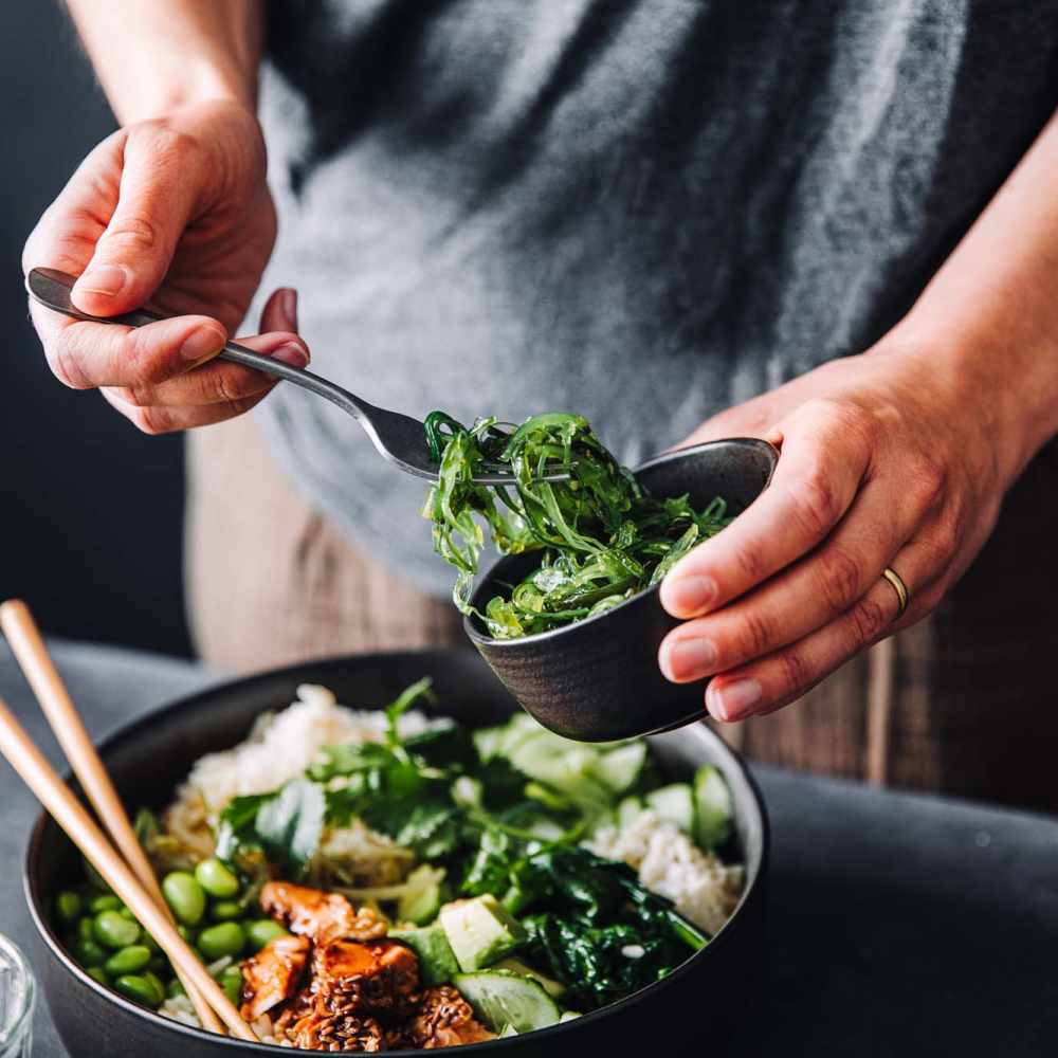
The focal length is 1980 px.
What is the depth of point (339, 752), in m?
0.772
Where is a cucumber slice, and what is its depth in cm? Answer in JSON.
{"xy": [508, 1000], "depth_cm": 65.3}
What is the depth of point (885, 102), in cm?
82.4
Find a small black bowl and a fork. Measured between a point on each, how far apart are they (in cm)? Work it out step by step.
Small black bowl: pixel (624, 635), depth ~ 58.3 cm
Fork: pixel (377, 420), depth ~ 64.1 cm
Offset across the image ~ 10.2 cm
Depth offset = 64.1 - 58.3 = 5.8 cm
Total distance = sqrt(offset across the image**2 + depth offset**2) = sqrt(10.2**2 + 5.8**2) = 11.7 cm
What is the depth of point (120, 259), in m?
0.635
